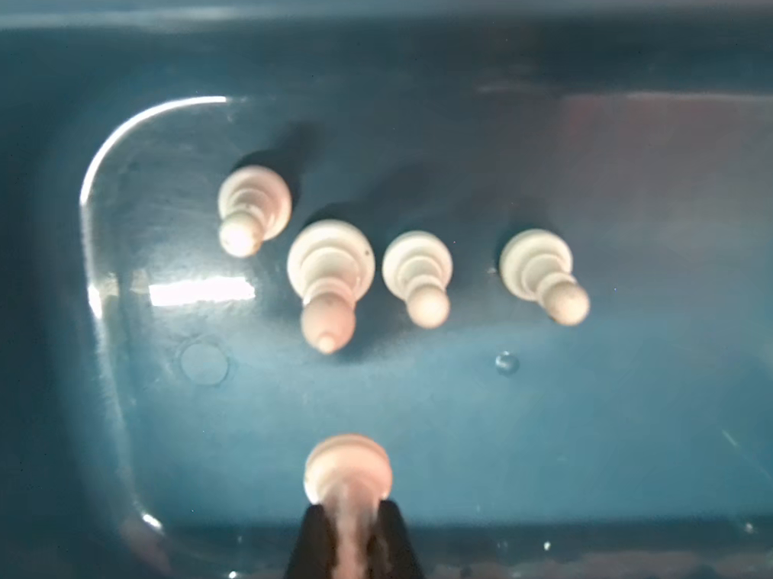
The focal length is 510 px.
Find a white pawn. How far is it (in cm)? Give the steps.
Pixel: (539, 280)
Endpoints: (505, 246), (589, 299)
Apparent span = √((589 - 505)² + (299 - 246)²) = 99 px
True span ≈ 2.2 cm
Depth = focal length · true span / apparent span = 510 · 2.2 / 99 = 11.3 cm
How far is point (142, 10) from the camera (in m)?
0.045
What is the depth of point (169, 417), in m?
0.138
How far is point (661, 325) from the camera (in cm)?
12.9
